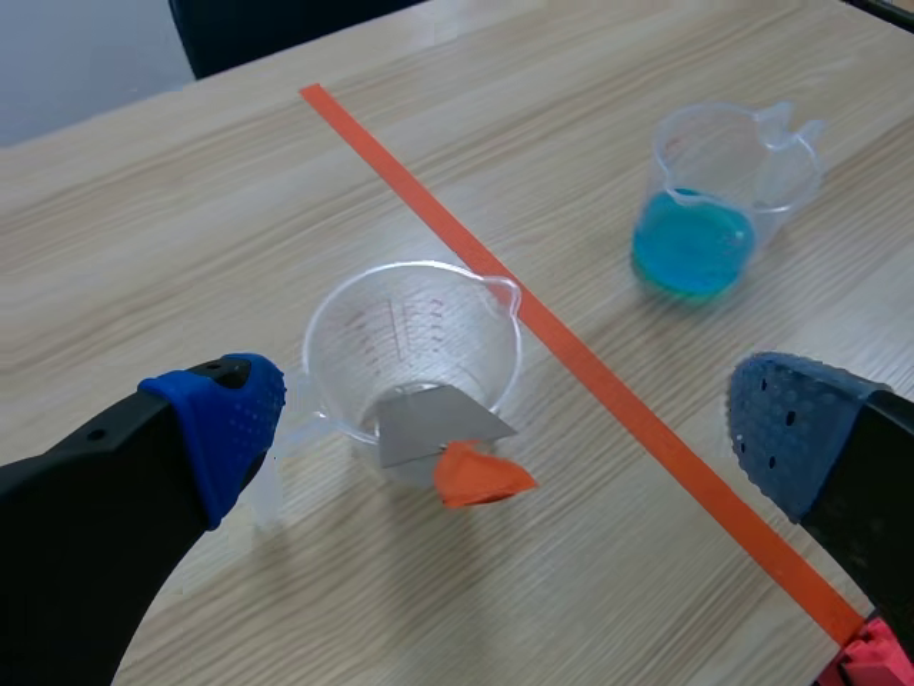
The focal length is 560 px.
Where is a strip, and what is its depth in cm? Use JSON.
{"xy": [833, 613], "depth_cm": 26.6}
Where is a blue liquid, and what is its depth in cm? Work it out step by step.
Pixel: (693, 250)
Edge pixels: (636, 228), (744, 264)
Size in the image = sqrt((744 - 636)^2 + (264 - 228)^2) = 114 px
Actual size: about 6.8 cm
Distance = focal length * actual size / size in the image = 560 * 6.8 / 114 = 33.4 cm
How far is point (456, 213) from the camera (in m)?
0.41
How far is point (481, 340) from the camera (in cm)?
28.9
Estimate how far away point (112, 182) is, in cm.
41.9
